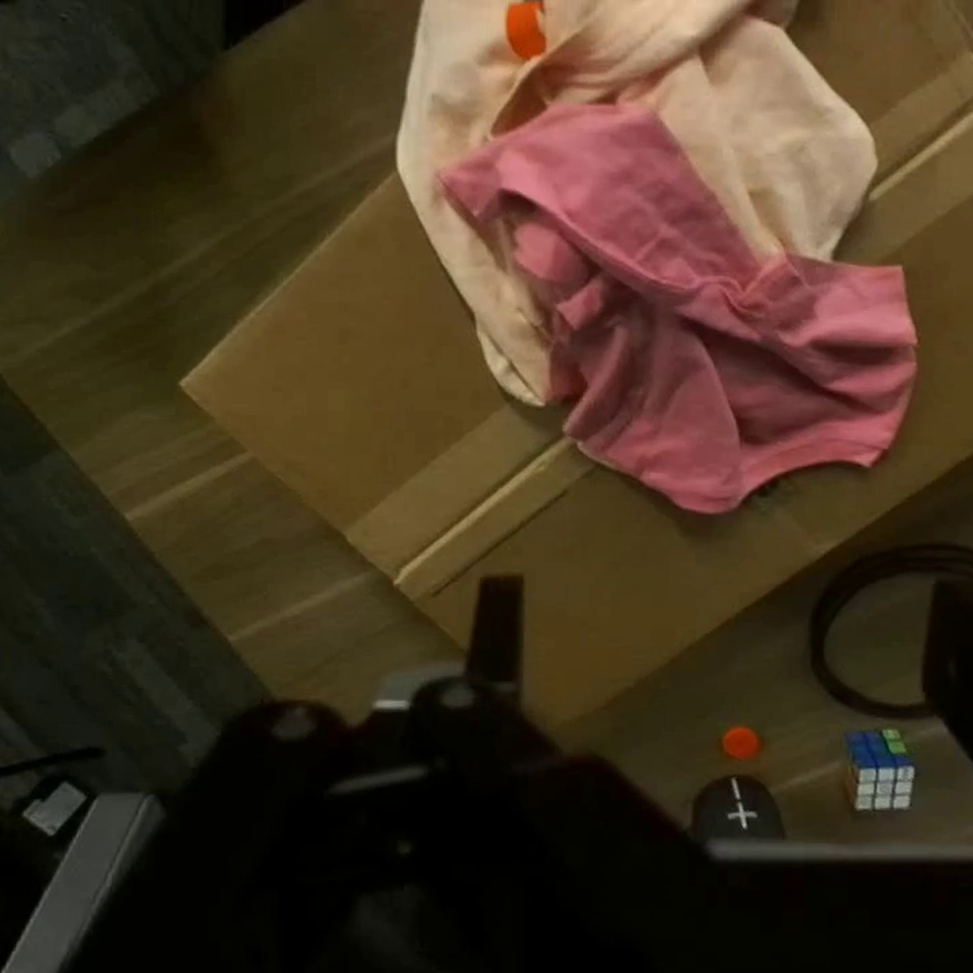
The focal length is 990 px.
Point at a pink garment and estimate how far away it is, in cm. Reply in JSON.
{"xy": [734, 356], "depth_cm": 55.1}
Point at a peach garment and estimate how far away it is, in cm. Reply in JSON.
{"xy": [691, 58], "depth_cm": 47.2}
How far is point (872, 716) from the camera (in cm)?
106.3
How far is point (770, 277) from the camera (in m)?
0.510
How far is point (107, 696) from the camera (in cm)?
199.8
